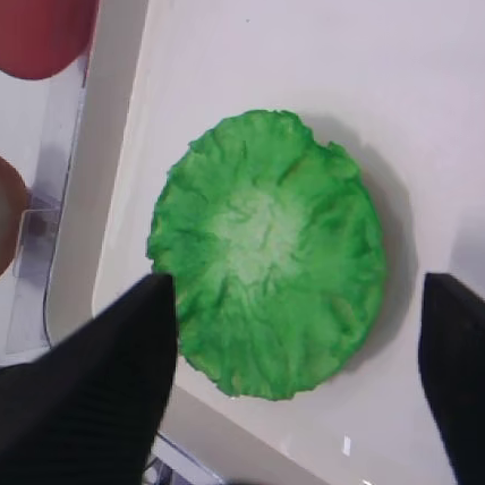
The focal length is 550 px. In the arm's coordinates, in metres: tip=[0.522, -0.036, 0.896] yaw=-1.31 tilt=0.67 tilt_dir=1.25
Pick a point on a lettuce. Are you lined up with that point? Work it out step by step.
Lettuce: at (267, 253)
Where the gripper would land if lowered straight down: (450, 254)
Gap right in the image ≈ -0.066 m
Gap up in the image ≈ -0.002 m
Image right, in the arm's axes = (cos(yaw), sin(yaw)) = (cos(-1.31), sin(-1.31)) = (0.258, -0.966)
Image up, in the arm's axes = (-sin(yaw), cos(yaw)) = (0.966, 0.258)
Move = gap right × image right + gap up × image up = -0.066 × (0.258, -0.966) + (-0.002) × (0.966, 0.258) = (-0.019, 0.063) m
Target = tip + move = (0.522, -0.036) + (-0.019, 0.063) = (0.503, 0.027) m
Length of the move = √((-0.019)² + 0.063²) = 0.066 m
Lined up (within 0.02 m)? 0.066 ≥ 0.02, so no
